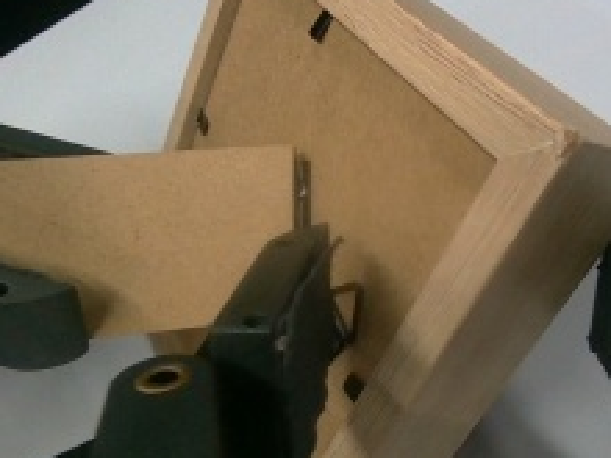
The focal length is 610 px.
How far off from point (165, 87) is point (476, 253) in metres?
0.287

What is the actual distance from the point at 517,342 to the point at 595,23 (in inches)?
7.68

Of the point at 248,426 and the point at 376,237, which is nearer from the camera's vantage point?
the point at 248,426

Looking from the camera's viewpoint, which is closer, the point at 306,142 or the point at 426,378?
the point at 426,378

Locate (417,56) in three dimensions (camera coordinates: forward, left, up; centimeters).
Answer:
(8.8, -1.7, 2.5)

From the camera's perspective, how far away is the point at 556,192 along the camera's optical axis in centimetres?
7.0

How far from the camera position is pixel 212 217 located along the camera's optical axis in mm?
134

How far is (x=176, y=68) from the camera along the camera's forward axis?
0.346 meters

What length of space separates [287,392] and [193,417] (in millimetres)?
15

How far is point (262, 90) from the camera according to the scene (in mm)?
162

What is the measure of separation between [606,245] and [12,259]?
0.116 meters

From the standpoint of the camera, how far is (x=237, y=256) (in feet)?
0.435

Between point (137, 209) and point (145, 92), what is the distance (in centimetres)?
22.1

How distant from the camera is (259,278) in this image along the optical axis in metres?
0.085

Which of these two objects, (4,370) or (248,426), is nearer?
(248,426)

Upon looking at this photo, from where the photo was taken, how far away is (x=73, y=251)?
134 millimetres

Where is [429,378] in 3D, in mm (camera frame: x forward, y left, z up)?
(82, -17, -21)

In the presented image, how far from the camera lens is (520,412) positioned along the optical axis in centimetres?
14.8

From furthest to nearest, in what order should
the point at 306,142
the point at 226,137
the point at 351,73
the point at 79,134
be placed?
the point at 79,134, the point at 226,137, the point at 306,142, the point at 351,73

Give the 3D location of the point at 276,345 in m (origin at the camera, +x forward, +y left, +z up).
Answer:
(0.071, 0.003, -0.014)

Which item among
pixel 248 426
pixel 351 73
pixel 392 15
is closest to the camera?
pixel 248 426

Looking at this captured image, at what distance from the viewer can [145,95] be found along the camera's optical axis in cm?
33.8

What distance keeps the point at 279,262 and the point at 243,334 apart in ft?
0.067
